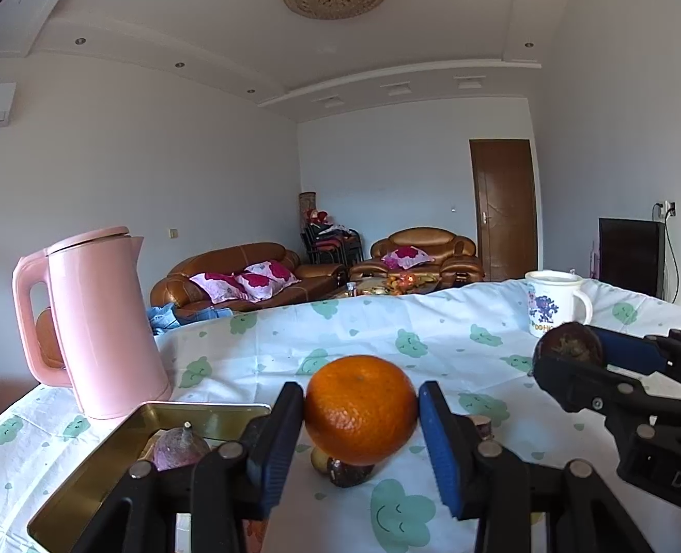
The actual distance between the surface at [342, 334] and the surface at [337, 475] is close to 284 millimetres.
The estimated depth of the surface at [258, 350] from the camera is 440 millimetres.
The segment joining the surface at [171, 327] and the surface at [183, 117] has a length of 2573 millimetres.
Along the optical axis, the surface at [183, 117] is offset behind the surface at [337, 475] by 2540 millimetres.
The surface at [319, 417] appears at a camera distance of 104 millimetres.
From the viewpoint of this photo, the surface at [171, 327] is 1246 millimetres away.
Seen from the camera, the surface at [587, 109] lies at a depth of 1783 millimetres.
